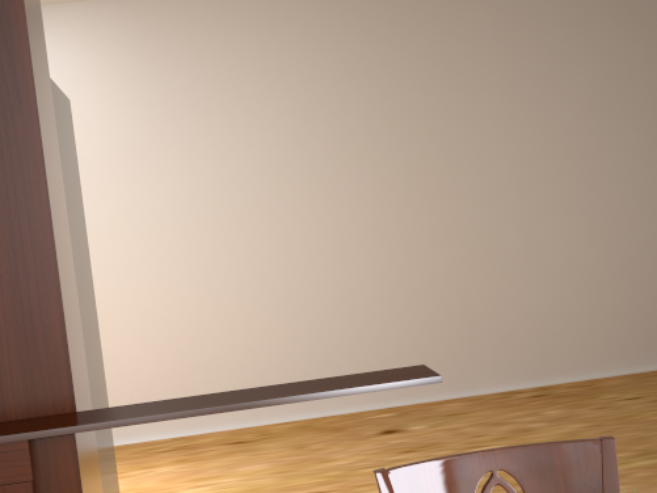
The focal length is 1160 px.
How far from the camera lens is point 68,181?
3.84 metres

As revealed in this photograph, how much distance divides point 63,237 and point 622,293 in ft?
14.0

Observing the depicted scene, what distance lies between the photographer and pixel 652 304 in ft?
22.4

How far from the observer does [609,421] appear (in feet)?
18.7

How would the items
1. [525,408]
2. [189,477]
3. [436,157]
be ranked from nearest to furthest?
[189,477]
[525,408]
[436,157]

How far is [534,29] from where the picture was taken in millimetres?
6654

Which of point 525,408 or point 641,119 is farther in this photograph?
point 641,119

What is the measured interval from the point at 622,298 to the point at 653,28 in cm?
156

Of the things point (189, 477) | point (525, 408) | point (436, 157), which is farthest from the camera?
point (436, 157)

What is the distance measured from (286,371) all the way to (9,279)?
3.62 m

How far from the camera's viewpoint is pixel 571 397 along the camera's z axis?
633cm

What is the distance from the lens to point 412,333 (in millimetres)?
6629

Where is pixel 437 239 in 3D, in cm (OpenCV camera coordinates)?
(61, -4, 662)

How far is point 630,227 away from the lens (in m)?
6.79

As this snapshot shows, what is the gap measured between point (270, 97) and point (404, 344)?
5.20 ft

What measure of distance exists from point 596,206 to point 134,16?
2834 mm

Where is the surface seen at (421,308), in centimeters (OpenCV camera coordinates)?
(52, 35, 663)

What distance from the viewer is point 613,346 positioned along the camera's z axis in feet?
22.3

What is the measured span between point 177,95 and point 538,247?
2.22 m

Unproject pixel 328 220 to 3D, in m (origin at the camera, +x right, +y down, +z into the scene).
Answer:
(0.00, -0.14, 6.53)

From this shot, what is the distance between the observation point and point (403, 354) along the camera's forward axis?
6.63 metres

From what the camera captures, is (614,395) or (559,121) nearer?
(614,395)

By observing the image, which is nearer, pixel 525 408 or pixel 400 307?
pixel 525 408
